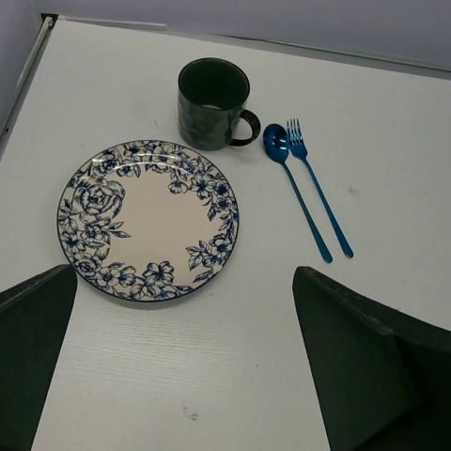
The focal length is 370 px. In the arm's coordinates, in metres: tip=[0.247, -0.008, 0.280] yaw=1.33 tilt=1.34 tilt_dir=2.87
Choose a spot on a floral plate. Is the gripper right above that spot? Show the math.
Floral plate: at (147, 221)
Where the gripper would land: (169, 359)
Gap right in the picture ≈ -0.034 m
Gap up in the picture ≈ 0.162 m
Picture right, in the arm's axes = (cos(yaw), sin(yaw)) = (cos(1.33), sin(1.33)) = (0.238, 0.971)
Picture up, in the arm's axes = (-sin(yaw), cos(yaw)) = (-0.971, 0.238)
Move = gap right × picture right + gap up × picture up = -0.034 × (0.238, 0.971) + 0.162 × (-0.971, 0.238) = (-0.165, 0.006) m
Target = tip + move = (0.247, -0.008) + (-0.165, 0.006) = (0.082, -0.002) m
Distance to move = √((-0.165)² + 0.006²) = 0.165 m
Lined up (within 0.02 m)? 0.165 ≥ 0.02, so no
